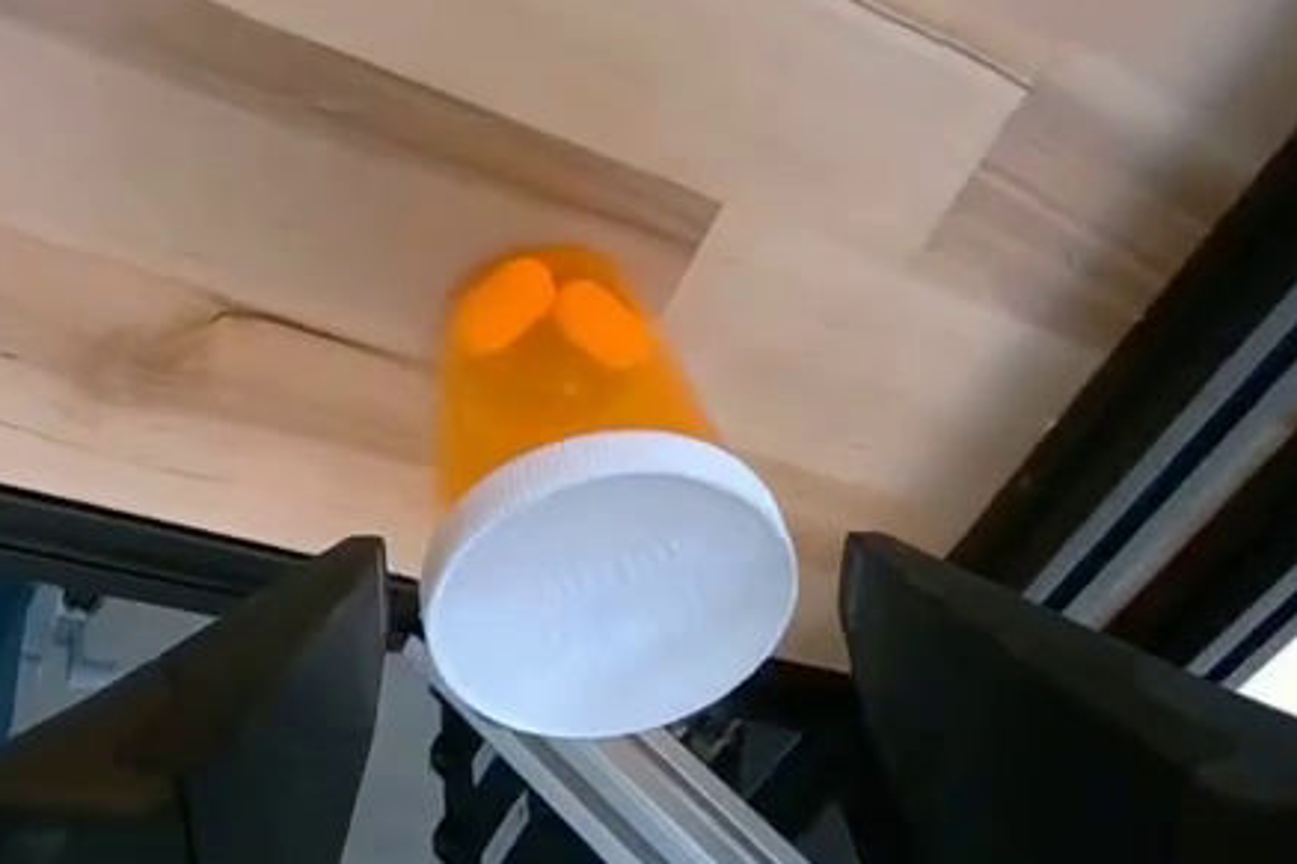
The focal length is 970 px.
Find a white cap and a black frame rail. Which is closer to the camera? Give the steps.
White cap: pixel (612, 586), depth: about 11.4 cm
Black frame rail: pixel (1230, 381), depth: about 17.8 cm
Compare the depths: 11.4 < 17.8
Answer: white cap
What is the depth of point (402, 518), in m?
0.191
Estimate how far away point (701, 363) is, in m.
0.178
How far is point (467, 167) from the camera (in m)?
0.153
